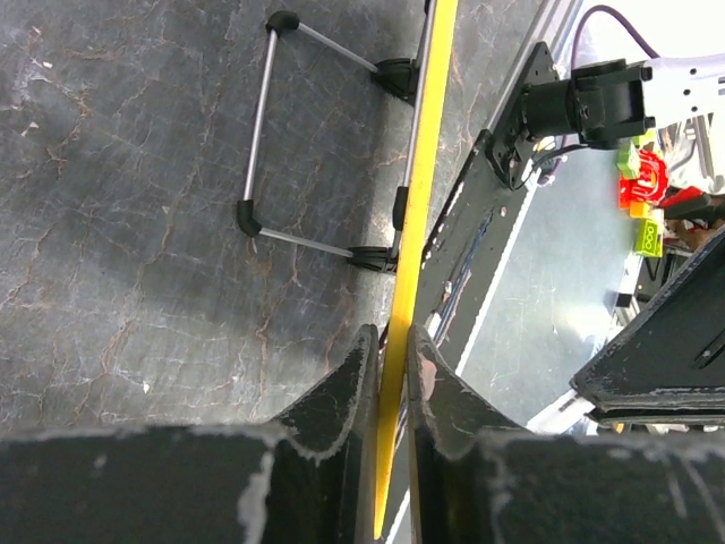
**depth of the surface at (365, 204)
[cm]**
The range from the camera to the surface at (365, 204) is 41.4 cm.

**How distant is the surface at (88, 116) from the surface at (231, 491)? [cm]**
The distance from the surface at (231, 491) to the surface at (88, 116) is 28.8 cm.

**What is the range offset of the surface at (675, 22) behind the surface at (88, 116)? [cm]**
The additional distance from the camera to the surface at (675, 22), beyond the surface at (88, 116), is 45.4 cm.

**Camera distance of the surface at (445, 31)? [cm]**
The estimated depth of the surface at (445, 31) from the camera is 14.4 cm.

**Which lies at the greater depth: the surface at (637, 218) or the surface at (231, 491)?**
Ranking the surface at (637, 218) and the surface at (231, 491) by depth, the farther comes out as the surface at (637, 218).

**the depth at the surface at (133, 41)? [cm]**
The estimated depth of the surface at (133, 41) from the camera is 28.1 cm.

